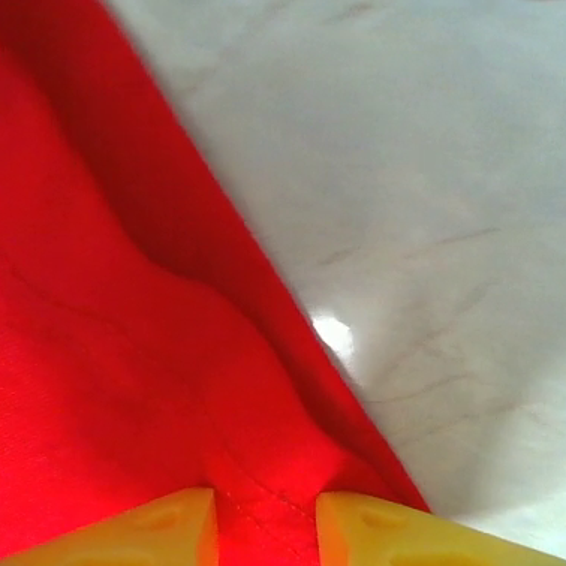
[request] distance from fingertips to the red cloth seen at <15, 310>?
Options: 0.05 m | 0.10 m
[reply] 0.05 m
